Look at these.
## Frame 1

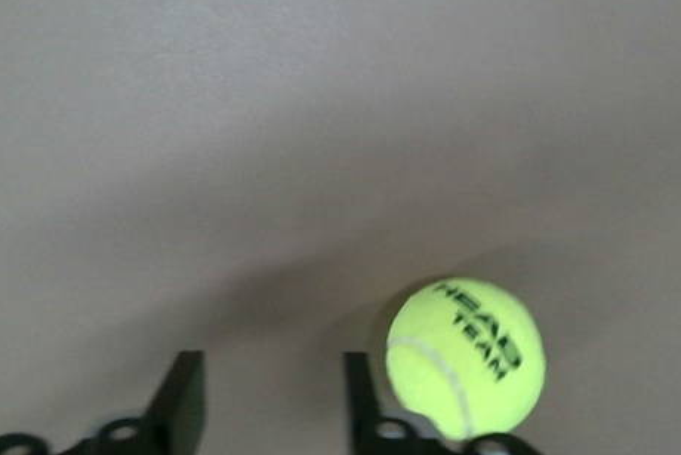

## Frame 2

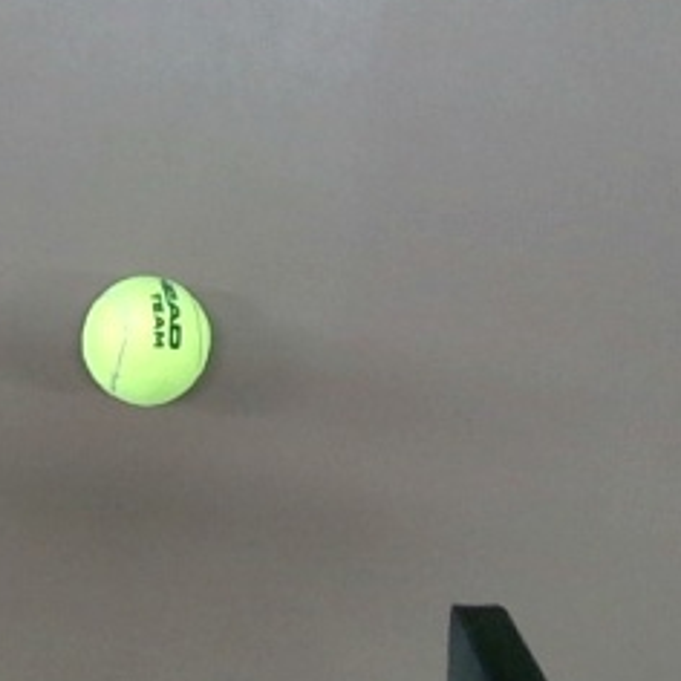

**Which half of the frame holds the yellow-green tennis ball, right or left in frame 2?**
Left.

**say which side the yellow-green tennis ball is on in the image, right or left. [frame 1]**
Right.

